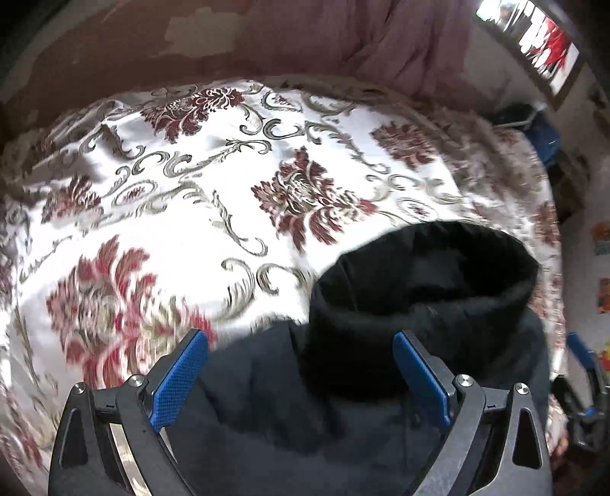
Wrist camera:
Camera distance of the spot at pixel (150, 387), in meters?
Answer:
Around 0.063m.
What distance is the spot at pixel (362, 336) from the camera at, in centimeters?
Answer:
Around 13.6cm.
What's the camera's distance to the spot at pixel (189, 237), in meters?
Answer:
Around 0.217m.
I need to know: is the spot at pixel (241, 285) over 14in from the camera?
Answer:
No.
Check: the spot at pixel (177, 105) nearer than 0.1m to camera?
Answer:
No.
